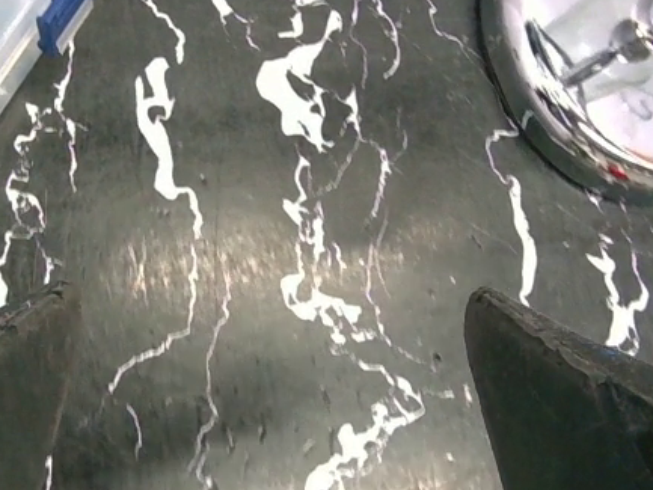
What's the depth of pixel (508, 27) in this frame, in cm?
26.8 cm.

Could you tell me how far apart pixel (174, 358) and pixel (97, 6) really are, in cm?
13.0 cm.

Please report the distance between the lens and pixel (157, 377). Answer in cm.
21.7 cm.

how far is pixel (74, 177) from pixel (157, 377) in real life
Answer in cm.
7.4 cm.

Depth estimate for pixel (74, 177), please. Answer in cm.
21.8 cm.

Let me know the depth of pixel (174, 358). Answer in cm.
22.0 cm.

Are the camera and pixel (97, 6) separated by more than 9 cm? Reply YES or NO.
YES.

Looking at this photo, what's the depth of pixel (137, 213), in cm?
22.3 cm.

